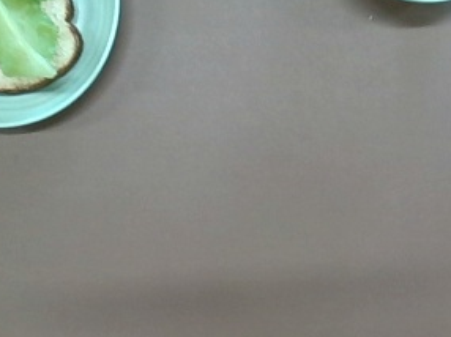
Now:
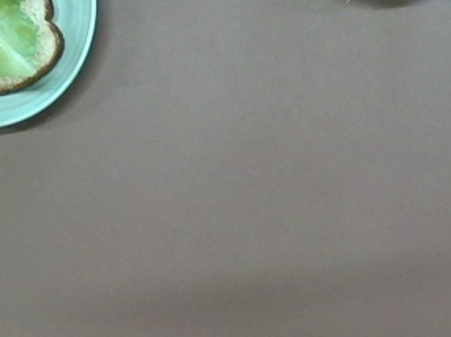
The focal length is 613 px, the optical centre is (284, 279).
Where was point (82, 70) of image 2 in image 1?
[101, 73]
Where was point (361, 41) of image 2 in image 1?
[382, 59]
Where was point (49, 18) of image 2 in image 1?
[69, 19]
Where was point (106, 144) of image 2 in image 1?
[120, 149]
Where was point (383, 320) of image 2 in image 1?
out of view
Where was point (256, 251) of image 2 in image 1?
[266, 263]
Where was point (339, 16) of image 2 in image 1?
[361, 33]
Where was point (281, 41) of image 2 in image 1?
[302, 55]
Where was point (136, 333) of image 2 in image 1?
out of view
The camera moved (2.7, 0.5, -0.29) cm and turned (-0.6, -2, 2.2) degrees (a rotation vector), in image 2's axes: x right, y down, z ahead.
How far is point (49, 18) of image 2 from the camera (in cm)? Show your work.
Same point in image 1: (69, 19)
Lens distortion: small
With the camera's turn undone = (69, 19) rotated by (0.6, 2, -2.2) degrees = (82, 23)
Parallax in x = 82 - 49 = 33 px
Pixels from centre = 82 - 284 = -202 px
Depth = (focal length * move right - pixels from centre * move ahead) / parallax = (613 * 2.7 - (-202) * (-0.29)) / 33 = (1655.1 - 58.58) / 33 = 1596.52 / 33 = 48.4 cm
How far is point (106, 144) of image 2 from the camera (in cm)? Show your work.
Same point in image 1: (120, 149)
Lens distortion: small
With the camera's turn undone = (120, 149) rotated by (0.6, 2, -2.2) degrees = (137, 149)
Parallax in x = 137 - 106 = 31 px
Pixels from centre = 137 - 284 = -147 px
Depth = (focal length * move right - pixels from centre * move ahead) / parallax = (613 * 2.7 - (-147) * (-0.29)) / 31 = (1655.1 - 42.63) / 31 = 1612.47 / 31 = 52.0 cm
